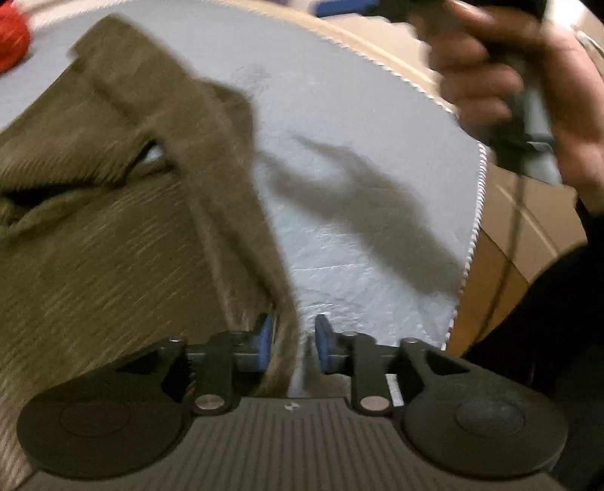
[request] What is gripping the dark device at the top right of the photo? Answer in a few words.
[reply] A person's hand
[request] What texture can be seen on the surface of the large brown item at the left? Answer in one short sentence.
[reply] It has fine, parallel ribbed lines.
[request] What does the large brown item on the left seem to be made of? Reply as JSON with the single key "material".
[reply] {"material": "fabric"}
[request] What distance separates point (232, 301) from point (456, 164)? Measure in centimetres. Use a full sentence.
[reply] Measured in 3D, the distance from point (232, 301) to point (456, 164) is 50.3 cm.
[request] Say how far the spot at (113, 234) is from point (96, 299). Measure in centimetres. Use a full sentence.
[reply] A string stretched from the spot at (113, 234) to point (96, 299) would measure 5.1 cm.
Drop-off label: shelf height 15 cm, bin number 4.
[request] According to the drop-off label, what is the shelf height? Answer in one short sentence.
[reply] The shelf height is 15 cm.
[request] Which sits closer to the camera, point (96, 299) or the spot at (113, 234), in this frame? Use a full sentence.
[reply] Comparing point (96, 299) and the spot at (113, 234), the smaller distance from the camera belongs to point (96, 299).
